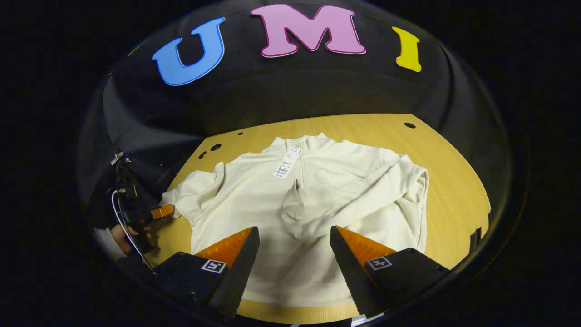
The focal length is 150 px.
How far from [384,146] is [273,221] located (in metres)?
0.409

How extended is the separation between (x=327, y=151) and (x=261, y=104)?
35.7cm

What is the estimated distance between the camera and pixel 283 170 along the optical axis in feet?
1.244

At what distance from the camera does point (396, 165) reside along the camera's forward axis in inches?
10.30

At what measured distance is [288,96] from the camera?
50.9 centimetres

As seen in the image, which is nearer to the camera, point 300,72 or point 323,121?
point 300,72

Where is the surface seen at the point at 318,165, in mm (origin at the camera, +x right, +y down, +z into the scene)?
(71, -6, 370)

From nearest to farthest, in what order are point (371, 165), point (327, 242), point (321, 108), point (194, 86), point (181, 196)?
point (327, 242), point (181, 196), point (371, 165), point (194, 86), point (321, 108)

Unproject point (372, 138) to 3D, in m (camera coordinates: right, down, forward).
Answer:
(0.283, -0.113, 0.438)

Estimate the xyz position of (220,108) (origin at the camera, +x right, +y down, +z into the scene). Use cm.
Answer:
(-29.6, -28.0, 51.4)

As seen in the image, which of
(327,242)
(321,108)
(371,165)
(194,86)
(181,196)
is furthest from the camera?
(321,108)

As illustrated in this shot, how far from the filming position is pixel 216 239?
240 mm

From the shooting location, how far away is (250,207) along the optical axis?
30.3cm

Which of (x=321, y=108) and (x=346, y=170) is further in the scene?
(x=321, y=108)

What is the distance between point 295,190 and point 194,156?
0.539 meters

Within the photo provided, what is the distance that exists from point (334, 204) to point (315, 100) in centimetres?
47.0

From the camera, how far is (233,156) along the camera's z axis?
0.494 metres

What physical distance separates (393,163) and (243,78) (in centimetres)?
56.6

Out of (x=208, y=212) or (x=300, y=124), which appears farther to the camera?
(x=300, y=124)

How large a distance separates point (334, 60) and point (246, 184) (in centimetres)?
54.2

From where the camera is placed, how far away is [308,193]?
30.5 centimetres

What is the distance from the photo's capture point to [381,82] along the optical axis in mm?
412

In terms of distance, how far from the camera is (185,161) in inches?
24.72
